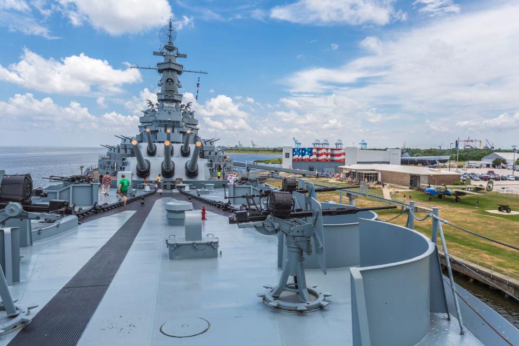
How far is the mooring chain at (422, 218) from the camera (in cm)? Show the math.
Edge pixels: (407, 212), (432, 216)
Actual size ≈ 33.4 cm
Size in the image = √((432 − 407)² + (216 − 212)²) = 25 px
Focal length ≈ 360 px
Depth = focal length × actual size / size in the image = 360 × 33.4 / 25 = 481.0 cm
